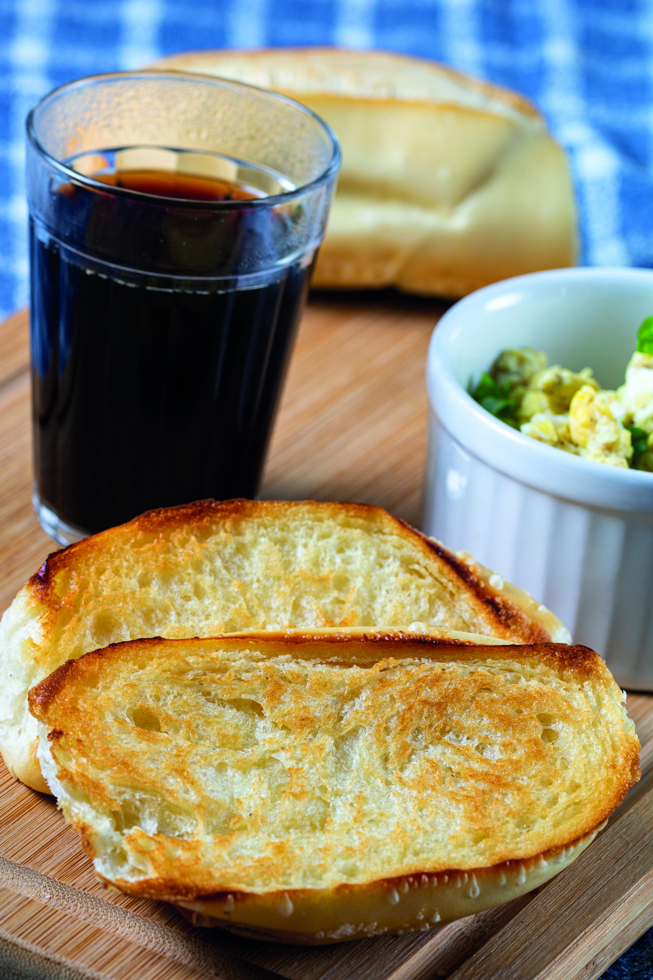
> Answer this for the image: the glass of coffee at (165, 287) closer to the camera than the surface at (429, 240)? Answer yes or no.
yes
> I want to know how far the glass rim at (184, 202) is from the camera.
36.9 cm
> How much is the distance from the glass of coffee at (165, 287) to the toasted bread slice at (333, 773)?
12.4 cm
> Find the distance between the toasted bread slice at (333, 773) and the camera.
33.5 cm
